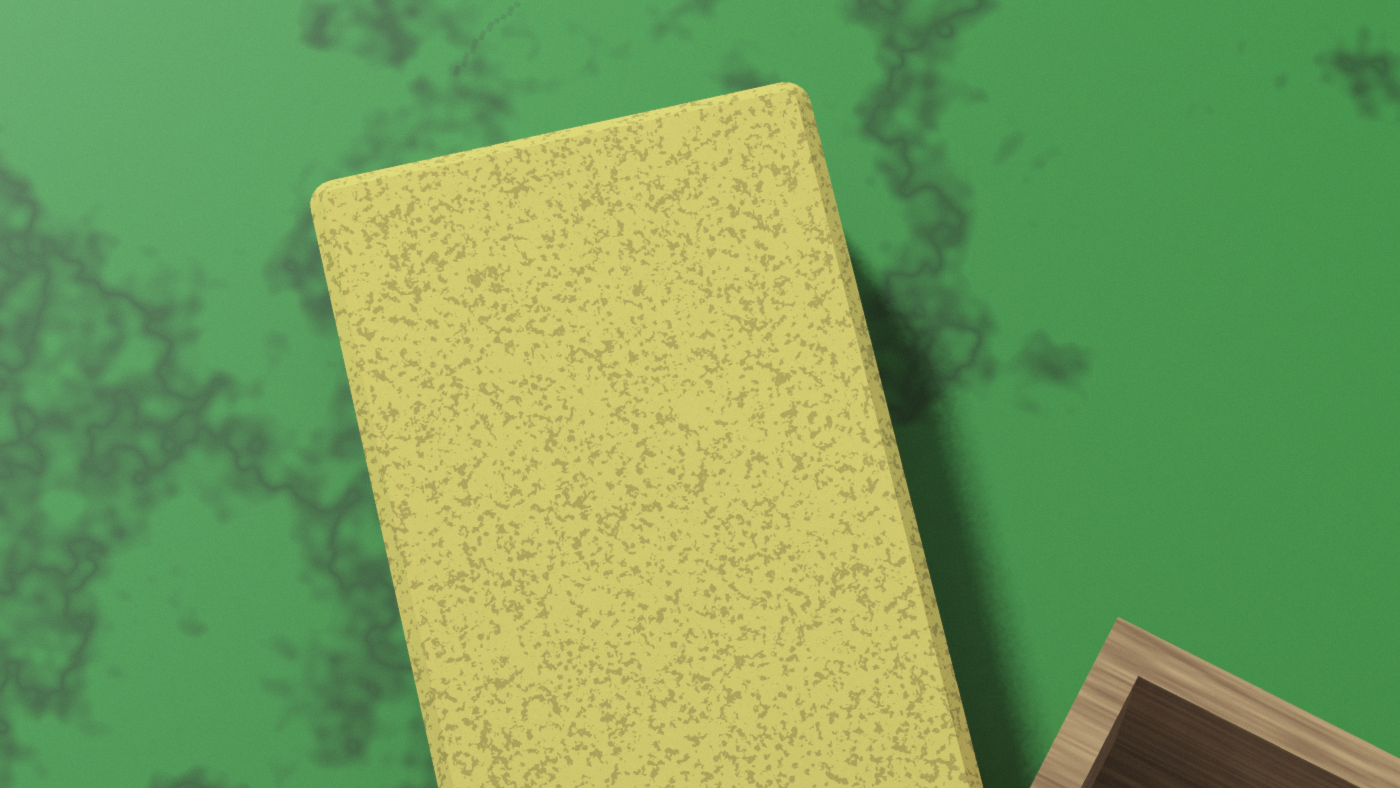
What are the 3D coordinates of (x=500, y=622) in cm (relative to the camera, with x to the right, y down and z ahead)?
(-2.7, 3.0, 68.0)

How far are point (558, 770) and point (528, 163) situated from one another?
0.278ft

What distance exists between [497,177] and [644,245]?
0.022 metres

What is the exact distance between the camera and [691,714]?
0.676 meters

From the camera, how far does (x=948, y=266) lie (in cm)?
73.5

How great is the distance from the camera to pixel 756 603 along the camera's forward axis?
2.233 feet

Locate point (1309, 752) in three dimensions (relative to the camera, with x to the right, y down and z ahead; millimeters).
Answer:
(80, 47, 671)

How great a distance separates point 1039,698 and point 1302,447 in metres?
0.053

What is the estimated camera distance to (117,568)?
72.2cm

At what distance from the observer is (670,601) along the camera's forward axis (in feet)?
2.233

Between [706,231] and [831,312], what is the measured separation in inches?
0.81

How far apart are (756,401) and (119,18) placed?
122 millimetres

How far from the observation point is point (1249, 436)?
0.728m

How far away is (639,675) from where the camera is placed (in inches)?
26.69

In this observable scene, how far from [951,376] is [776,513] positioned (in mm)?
56

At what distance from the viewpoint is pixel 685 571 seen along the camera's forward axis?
68.2cm

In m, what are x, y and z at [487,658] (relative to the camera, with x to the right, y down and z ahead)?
(-0.028, 0.035, 0.679)

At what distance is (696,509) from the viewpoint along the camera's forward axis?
0.684 metres
